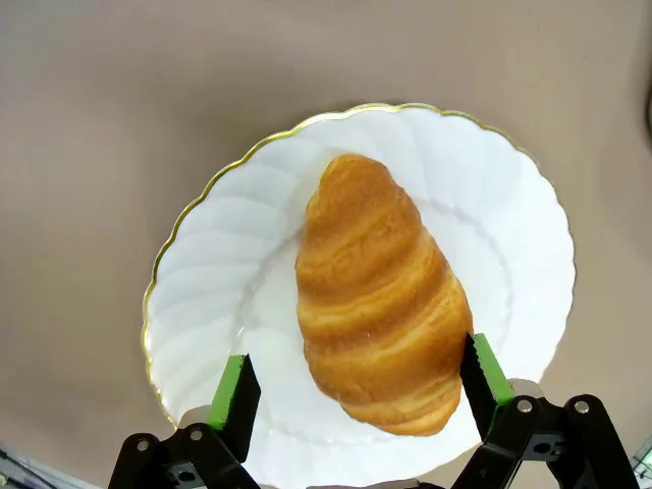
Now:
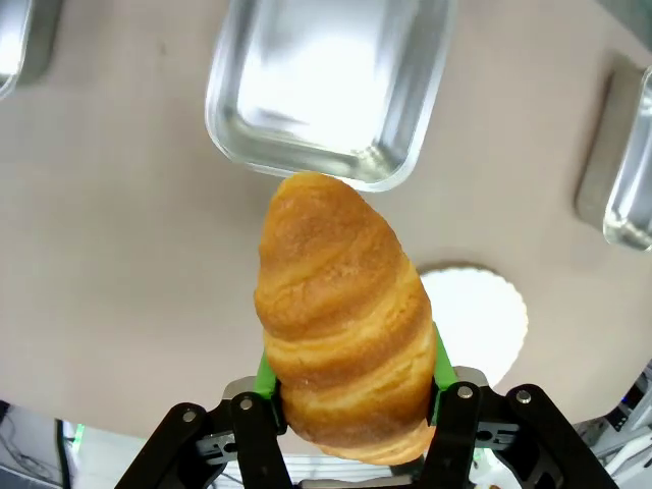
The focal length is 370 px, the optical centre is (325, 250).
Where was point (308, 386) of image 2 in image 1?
moved
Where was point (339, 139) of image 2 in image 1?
out of view
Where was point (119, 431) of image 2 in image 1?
out of view
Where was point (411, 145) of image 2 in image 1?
out of view
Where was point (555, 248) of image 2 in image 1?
[620, 188]
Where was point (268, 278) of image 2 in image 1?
moved
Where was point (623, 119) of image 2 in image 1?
out of view
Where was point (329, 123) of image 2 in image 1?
out of view
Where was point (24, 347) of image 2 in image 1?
out of view
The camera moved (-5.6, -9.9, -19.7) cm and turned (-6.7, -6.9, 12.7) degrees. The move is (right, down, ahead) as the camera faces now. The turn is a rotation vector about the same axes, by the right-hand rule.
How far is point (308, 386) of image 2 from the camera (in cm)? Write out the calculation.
Match in image 1: it moved, so can't triangulate
Depth by eye ≈ 10.8 cm
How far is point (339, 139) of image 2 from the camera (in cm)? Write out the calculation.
Match in image 1: out of view, so can't triangulate
Depth by eye ≈ 26.6 cm
